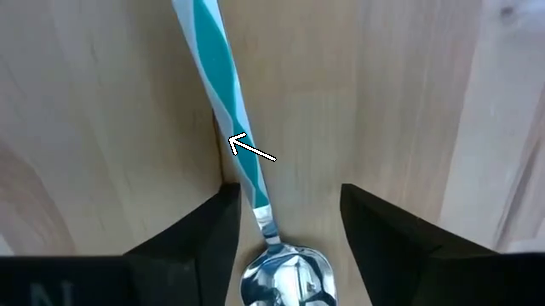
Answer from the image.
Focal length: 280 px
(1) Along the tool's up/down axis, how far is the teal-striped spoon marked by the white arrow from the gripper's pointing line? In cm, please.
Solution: 2.9 cm up.
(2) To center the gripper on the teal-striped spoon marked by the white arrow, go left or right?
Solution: Left.
